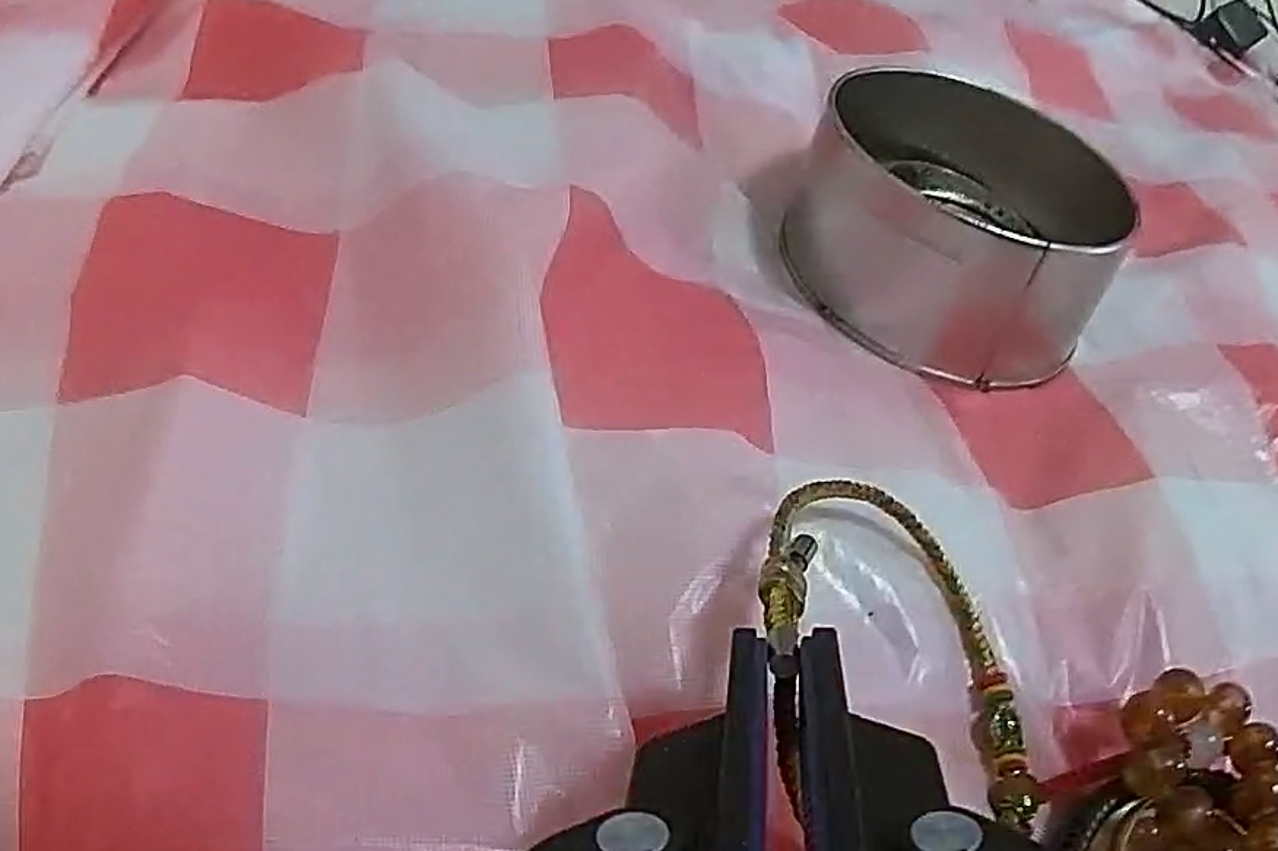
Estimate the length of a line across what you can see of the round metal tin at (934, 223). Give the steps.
Real size ≈ 8.9 cm
Edge pixels: (803, 168), (1104, 295)
Size in pixels = √((1104 − 803)² + (295 − 168)²) = 327 px
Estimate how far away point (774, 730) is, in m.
0.120
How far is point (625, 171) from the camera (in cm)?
20.9
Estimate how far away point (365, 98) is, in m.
0.197
